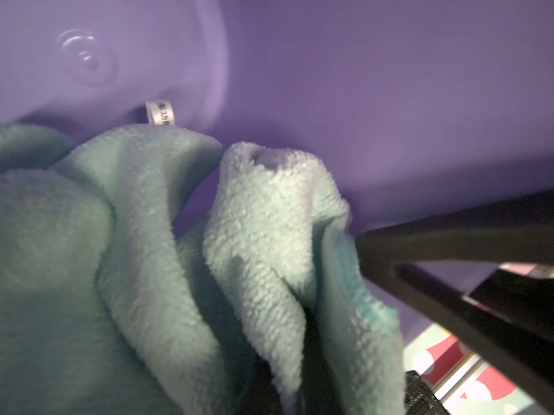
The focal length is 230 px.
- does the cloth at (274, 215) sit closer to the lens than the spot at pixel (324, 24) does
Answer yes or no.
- Yes.
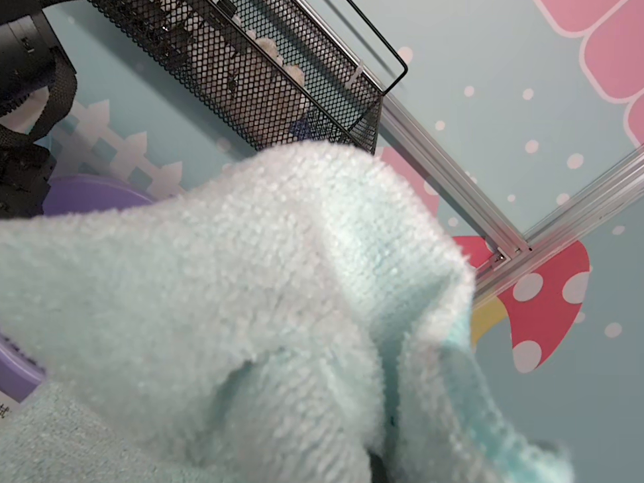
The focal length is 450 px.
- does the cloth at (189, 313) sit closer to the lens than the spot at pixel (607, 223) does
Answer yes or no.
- Yes.
